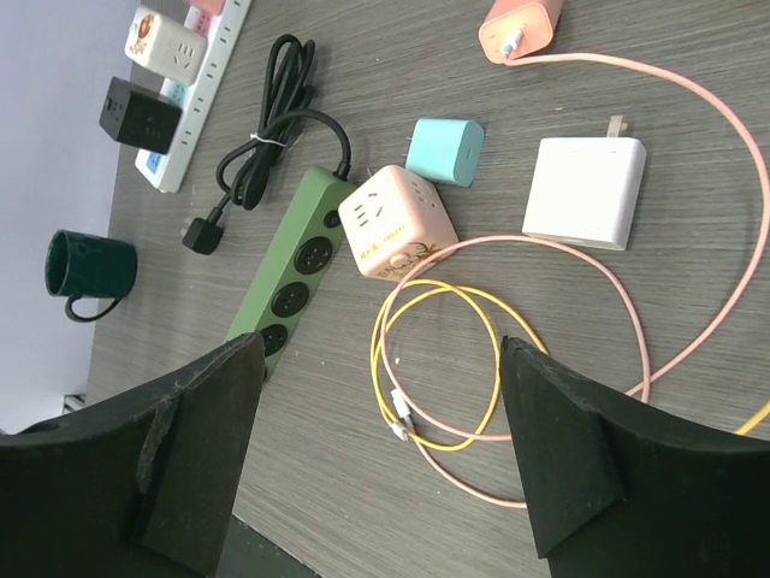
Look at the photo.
Planning a pinch grasp on the black plug: how wide is it? Give it in metres.
Answer: ~0.084 metres
What's the distance from my viewpoint to the black plug? Give it in metres.
Answer: ~0.521 metres
